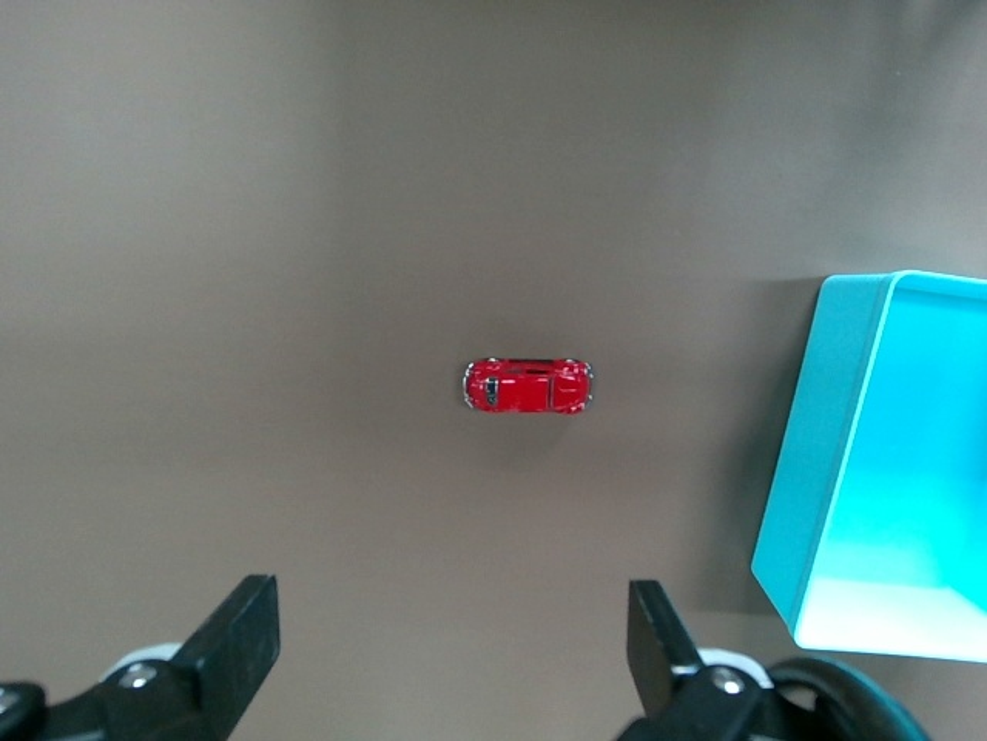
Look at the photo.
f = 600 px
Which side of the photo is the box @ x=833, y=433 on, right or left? Right.
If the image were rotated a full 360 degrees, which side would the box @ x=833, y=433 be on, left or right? Right.
